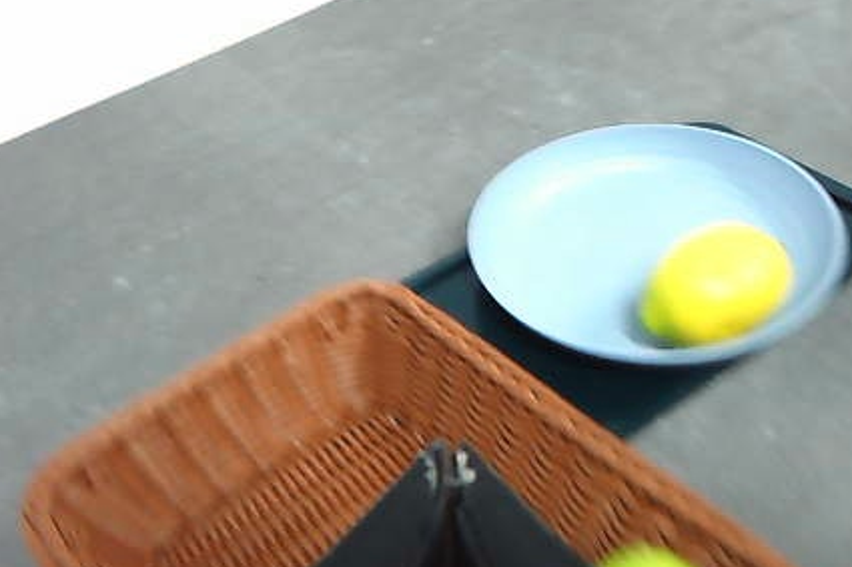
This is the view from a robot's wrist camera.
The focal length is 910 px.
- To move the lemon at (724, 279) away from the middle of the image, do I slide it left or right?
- Right.
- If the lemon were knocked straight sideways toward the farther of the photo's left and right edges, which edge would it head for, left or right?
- Left.
